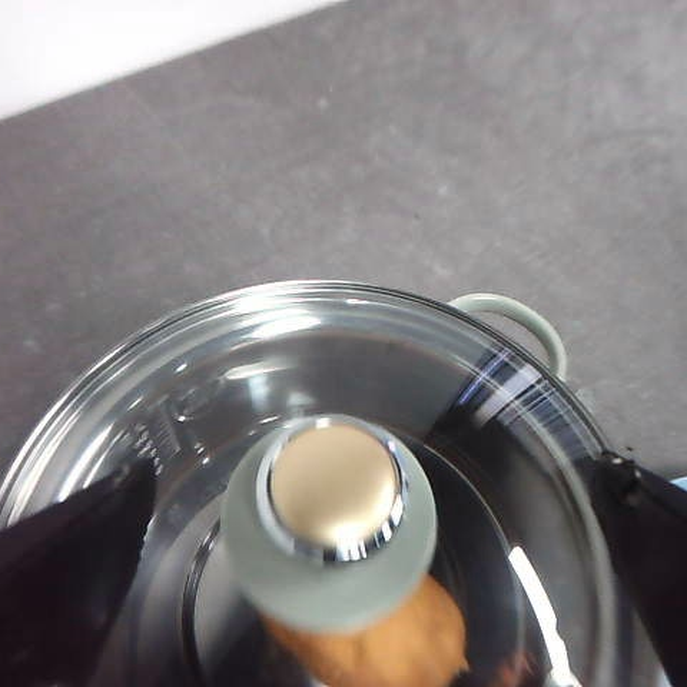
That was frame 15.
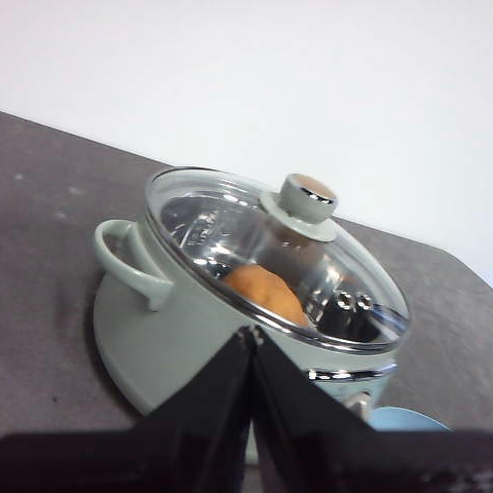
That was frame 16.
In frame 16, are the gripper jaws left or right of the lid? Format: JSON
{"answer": "left"}
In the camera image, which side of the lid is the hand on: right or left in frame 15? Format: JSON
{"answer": "right"}
